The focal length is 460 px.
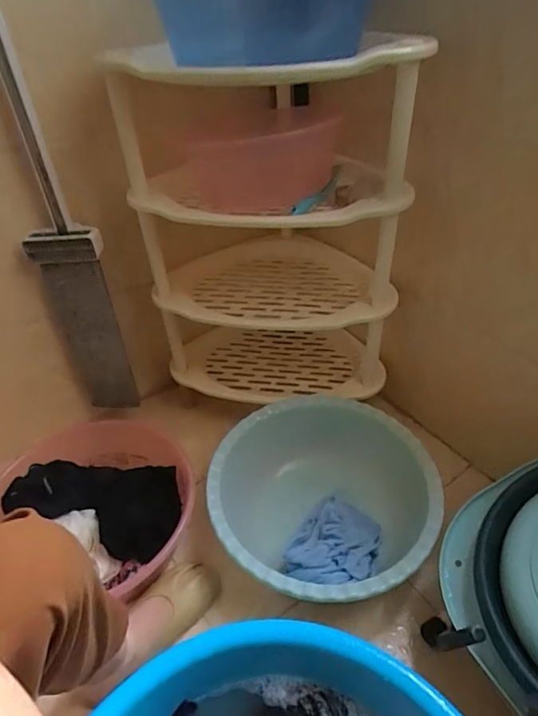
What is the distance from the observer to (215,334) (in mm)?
1093

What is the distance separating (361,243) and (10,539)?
2.868 ft

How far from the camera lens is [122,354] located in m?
0.928

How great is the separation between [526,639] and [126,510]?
579 mm

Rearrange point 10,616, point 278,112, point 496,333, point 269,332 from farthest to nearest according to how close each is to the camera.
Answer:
point 269,332 > point 278,112 > point 496,333 > point 10,616

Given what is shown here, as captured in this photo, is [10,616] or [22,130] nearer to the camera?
[10,616]

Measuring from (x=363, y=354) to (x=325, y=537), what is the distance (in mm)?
394

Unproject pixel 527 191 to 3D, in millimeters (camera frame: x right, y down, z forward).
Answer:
(375, -241, 664)

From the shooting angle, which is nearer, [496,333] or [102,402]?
[496,333]

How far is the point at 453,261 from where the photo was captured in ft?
2.606

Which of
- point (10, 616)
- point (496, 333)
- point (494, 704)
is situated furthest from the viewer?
point (496, 333)

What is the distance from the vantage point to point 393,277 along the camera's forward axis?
2.954 ft

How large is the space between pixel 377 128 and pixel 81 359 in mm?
706

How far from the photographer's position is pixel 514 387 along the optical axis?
2.580ft

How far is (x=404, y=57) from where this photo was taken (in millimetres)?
582

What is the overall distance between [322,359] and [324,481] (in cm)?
30.2

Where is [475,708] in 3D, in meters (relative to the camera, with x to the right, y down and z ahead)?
(0.277, 0.472, 0.615)

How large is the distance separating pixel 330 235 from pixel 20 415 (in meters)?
0.766

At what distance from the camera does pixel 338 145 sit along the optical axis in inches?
32.15

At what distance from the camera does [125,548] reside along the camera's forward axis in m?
0.720

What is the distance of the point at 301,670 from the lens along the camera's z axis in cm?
56.9

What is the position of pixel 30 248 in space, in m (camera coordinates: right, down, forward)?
(-0.396, -0.182, 0.759)
